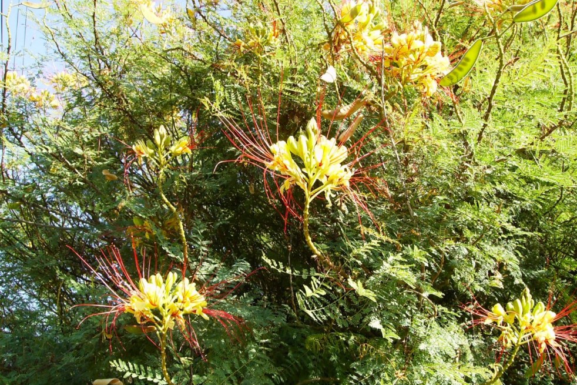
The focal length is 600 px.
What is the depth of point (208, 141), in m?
1.18
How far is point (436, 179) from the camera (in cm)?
96.7
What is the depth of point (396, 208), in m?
0.99
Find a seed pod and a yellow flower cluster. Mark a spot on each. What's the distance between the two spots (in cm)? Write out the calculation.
Seed pod: at (463, 65), depth ≈ 84.4 cm
Yellow flower cluster: at (313, 161), depth ≈ 77.8 cm
Gap across the image ≈ 25.4 cm
Depth gap = 84.4 − 77.8 = 6.6 cm
Total distance = √(gap across the image² + depth gap²) = √(25.4² + 6.6²) = 26.2 cm
